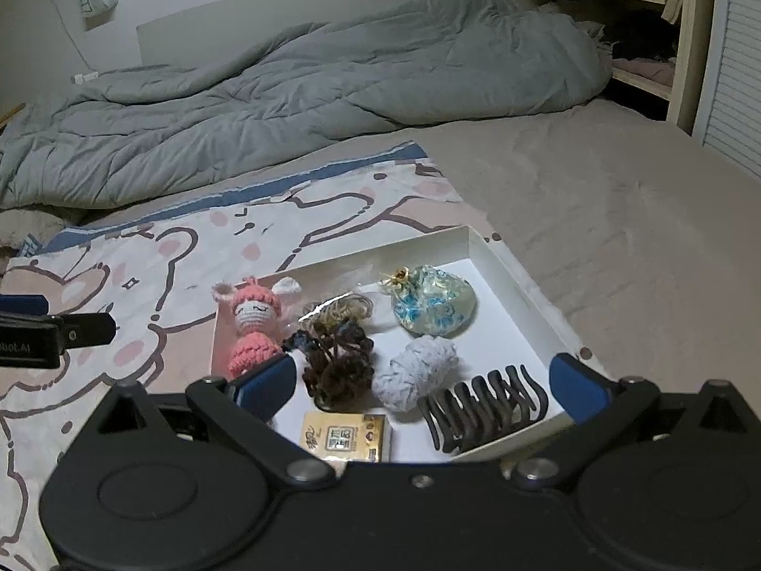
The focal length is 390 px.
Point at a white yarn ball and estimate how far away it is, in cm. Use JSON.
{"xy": [418, 368], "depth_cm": 32.7}
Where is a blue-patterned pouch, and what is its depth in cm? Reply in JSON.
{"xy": [434, 307], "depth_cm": 39.8}
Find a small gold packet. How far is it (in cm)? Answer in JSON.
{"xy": [346, 437], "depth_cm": 29.3}
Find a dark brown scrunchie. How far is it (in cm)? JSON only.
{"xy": [339, 363], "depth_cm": 32.4}
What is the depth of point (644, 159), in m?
0.74
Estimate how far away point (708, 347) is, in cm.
37.1
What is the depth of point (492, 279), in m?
0.46
